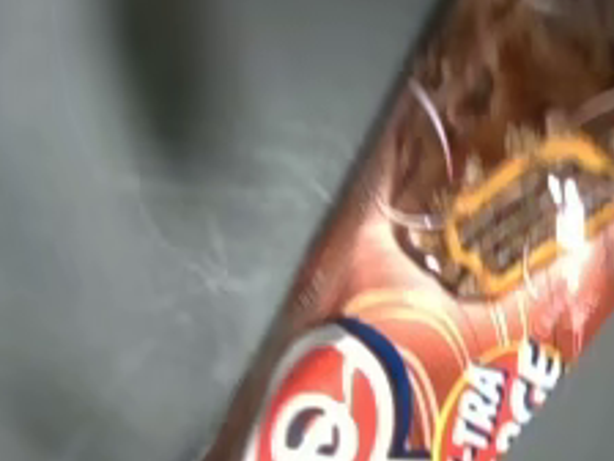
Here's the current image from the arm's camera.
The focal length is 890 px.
### which is nearer, the spot at (217, 369) or the spot at (530, 292)
Answer in a sentence.
Looking at the spot at (217, 369) and the spot at (530, 292), what sits nearer the lens is the spot at (530, 292).

### Give the depth of the spot at (300, 91) relative to the camera. In centimetres, please. Answer in a sentence.
The distance from the camera to the spot at (300, 91) is 13.6 centimetres.

### What is the depth value of the spot at (83, 347) (centimetres)? Answer in a sentence.
The camera is separated from the spot at (83, 347) by 15.8 centimetres.

### Give me the direct distance from the spot at (83, 347) to the spot at (530, 292). In centimetres, please. Answer in a sentence.
Going straight from the spot at (83, 347) to the spot at (530, 292) covers 7.8 centimetres.

### what depth is the spot at (357, 448) at
In centimetres, please. Answer in a sentence.
In camera coordinates, the spot at (357, 448) has a depth of 13.4 centimetres.

